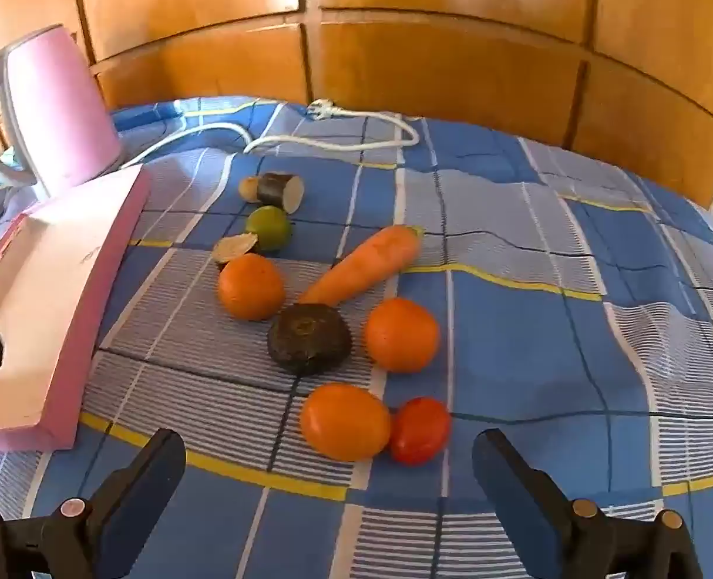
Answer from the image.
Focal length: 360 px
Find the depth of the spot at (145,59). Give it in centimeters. 41.5 centimeters
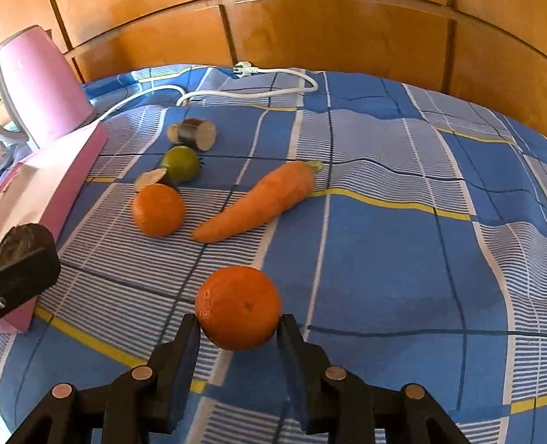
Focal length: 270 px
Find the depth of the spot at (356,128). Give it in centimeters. 27.9 centimeters
